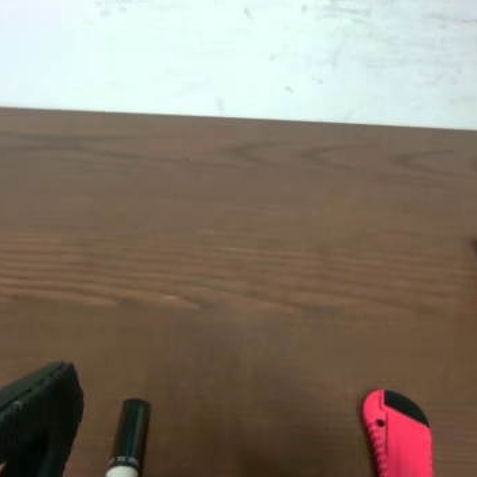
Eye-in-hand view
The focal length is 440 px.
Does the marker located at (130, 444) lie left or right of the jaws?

Left

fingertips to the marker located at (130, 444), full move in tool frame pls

Left by 7.8 centimeters; down by 12.7 centimeters; forward by 8.5 centimeters

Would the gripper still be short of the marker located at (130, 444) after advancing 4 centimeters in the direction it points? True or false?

True

